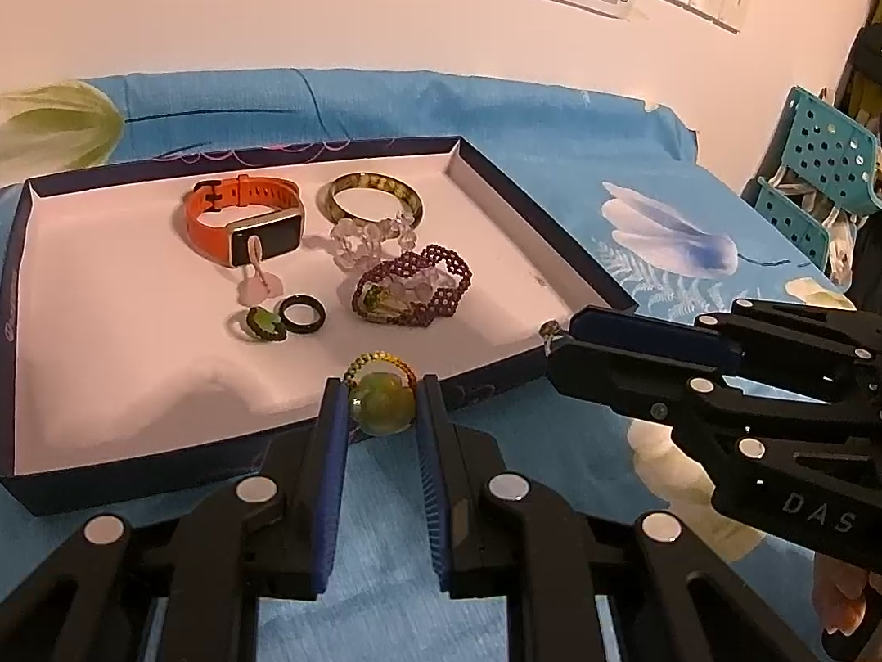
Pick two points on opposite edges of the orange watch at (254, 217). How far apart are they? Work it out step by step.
True span ~ 6.4 cm
Endpoints: (186, 230), (304, 209)
Apparent span = sqrt((304 - 186)**2 + (230 - 209)**2) = 120 px
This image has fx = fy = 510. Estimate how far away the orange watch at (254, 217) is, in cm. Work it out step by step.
Distance = focal length * true span / apparent span = 510 * 6.4 / 120 = 27.2 cm
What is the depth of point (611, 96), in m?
0.523
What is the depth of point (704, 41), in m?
0.537
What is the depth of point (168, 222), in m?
0.270
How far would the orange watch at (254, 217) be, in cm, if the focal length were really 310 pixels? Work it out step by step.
Distance = focal length * true span / apparent span = 310 * 6.4 / 120 = 16.5 cm
